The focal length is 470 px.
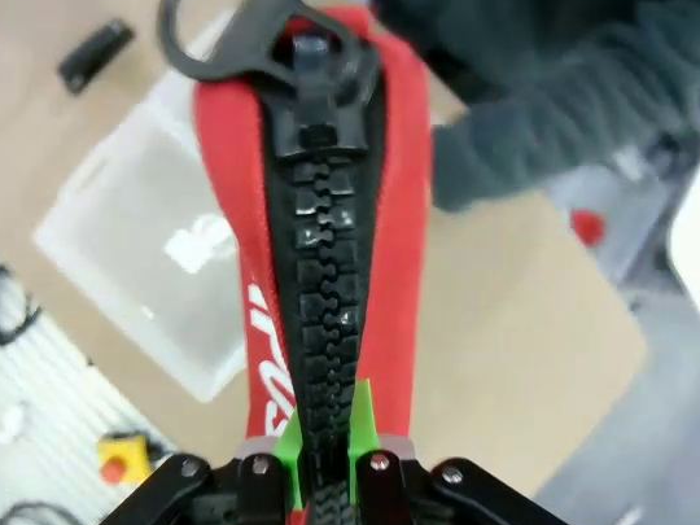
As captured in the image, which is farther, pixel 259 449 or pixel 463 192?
pixel 463 192

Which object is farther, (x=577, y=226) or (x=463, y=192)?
(x=577, y=226)

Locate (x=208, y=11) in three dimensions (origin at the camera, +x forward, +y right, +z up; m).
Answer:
(0.554, -0.188, 0.342)

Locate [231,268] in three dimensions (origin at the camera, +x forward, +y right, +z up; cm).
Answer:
(57.0, -14.7, -0.8)

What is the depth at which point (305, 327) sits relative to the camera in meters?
0.103

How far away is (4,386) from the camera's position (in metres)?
0.643

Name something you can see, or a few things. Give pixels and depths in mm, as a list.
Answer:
- pouch (327, 218): 99 mm

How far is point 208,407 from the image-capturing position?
571 millimetres

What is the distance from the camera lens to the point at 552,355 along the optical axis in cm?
64.3

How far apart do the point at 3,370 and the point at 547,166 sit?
0.860 metres

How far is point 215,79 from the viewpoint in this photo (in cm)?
10.2

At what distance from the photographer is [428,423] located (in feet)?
2.019

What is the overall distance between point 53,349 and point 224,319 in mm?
349

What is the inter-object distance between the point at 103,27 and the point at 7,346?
1.778 ft

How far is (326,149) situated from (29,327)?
0.776m

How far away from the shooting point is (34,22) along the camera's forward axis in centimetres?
51.4

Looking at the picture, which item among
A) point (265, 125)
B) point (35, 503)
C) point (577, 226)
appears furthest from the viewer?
point (577, 226)

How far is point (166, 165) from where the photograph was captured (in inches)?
21.77
